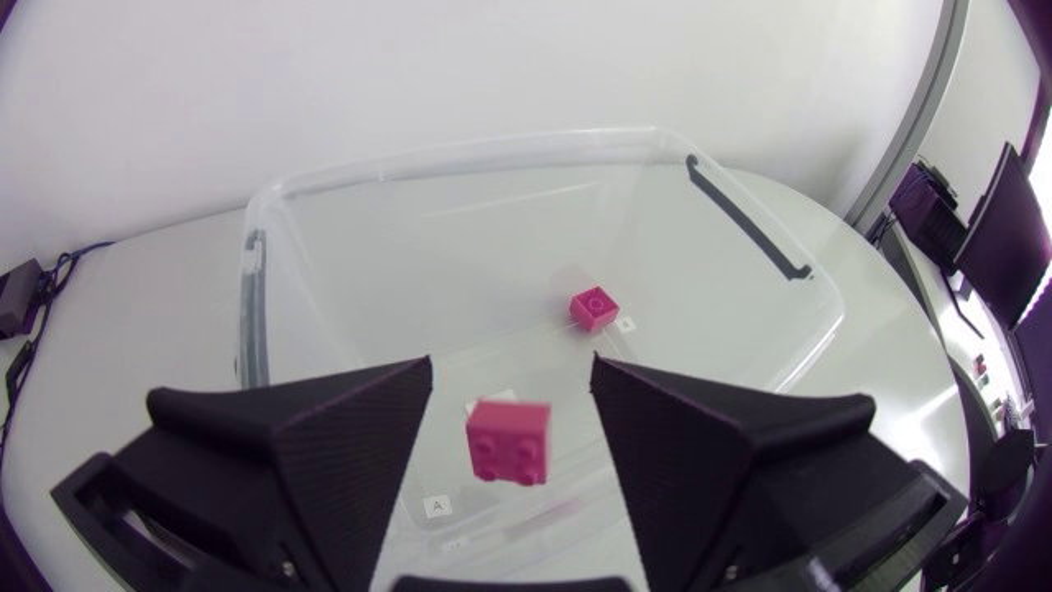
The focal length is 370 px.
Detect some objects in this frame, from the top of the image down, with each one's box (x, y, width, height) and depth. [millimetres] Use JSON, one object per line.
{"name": "clear plastic bin", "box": [238, 128, 605, 457], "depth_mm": 277}
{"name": "pink toy brick", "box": [569, 286, 51, 46], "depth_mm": 325}

